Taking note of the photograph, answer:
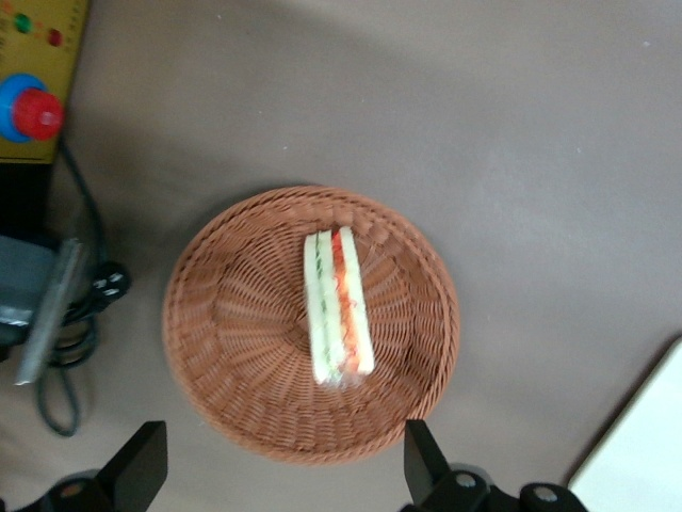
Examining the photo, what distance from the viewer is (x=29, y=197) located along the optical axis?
15.92 inches

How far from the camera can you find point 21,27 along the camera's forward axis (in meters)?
0.323

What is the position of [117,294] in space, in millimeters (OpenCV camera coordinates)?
(-237, 35, 432)

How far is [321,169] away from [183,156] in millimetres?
141

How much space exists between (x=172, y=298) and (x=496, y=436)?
399mm

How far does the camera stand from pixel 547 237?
43.7 centimetres

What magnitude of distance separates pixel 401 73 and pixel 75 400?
0.511m

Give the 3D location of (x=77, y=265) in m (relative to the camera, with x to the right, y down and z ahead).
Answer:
(-0.240, 0.003, 0.370)

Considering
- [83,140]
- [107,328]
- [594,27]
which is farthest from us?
[107,328]

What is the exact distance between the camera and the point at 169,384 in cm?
47.8

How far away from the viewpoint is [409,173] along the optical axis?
1.389 ft

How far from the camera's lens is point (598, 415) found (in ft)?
1.584

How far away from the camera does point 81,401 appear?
1.593 feet

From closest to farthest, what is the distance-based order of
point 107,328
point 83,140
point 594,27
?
1. point 594,27
2. point 83,140
3. point 107,328

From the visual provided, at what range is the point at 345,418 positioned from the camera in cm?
45.9

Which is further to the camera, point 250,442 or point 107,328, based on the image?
point 107,328

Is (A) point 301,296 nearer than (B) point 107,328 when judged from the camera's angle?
Yes

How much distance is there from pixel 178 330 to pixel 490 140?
36.8 cm

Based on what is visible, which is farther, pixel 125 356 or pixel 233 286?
pixel 125 356

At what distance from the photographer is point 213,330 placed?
0.448 meters

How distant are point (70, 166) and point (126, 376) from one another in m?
0.238

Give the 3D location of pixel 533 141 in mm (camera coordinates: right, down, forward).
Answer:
(191, -121, 416)

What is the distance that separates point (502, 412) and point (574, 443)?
0.327ft
